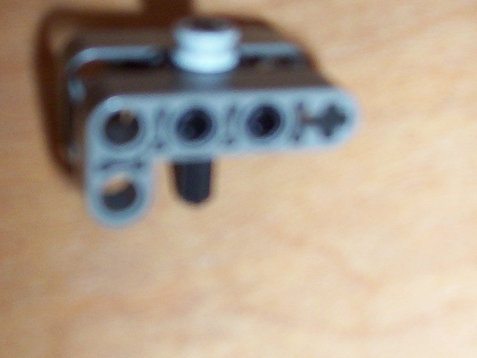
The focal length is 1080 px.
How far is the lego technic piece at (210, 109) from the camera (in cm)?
13.3
